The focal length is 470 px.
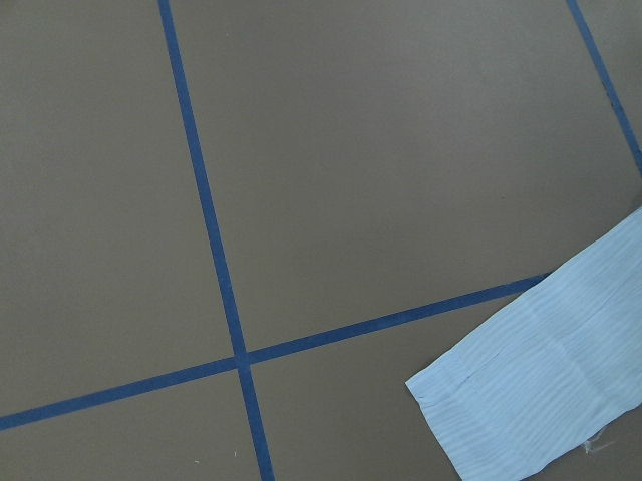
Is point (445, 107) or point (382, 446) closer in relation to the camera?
point (382, 446)

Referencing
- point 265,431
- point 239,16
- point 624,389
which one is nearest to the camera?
point 265,431

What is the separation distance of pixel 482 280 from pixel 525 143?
0.449ft

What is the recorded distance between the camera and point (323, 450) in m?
0.362

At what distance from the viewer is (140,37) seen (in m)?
0.426

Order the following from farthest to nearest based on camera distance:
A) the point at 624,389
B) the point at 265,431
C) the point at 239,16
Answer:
the point at 239,16 > the point at 624,389 > the point at 265,431

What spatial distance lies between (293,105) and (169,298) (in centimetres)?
20.0

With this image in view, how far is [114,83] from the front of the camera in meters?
0.415

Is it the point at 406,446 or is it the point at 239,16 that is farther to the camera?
the point at 239,16

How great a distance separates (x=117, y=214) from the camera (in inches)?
15.34

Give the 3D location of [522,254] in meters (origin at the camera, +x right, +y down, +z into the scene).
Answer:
(0.175, 0.009, 0.408)

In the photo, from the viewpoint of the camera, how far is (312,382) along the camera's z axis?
373 mm

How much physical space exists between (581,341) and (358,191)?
227 millimetres

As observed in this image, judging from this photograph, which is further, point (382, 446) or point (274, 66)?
point (274, 66)

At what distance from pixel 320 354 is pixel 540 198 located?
0.788 feet

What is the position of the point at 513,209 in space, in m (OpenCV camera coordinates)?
(0.171, -0.030, 0.416)

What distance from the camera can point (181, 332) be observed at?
14.70 inches

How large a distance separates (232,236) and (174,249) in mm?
49

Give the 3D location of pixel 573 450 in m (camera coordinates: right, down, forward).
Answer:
(0.203, 0.168, 0.375)

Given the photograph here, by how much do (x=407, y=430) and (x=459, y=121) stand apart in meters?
0.274

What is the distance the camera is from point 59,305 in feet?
1.218

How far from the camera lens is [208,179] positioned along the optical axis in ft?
1.318

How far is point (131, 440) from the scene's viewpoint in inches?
13.95
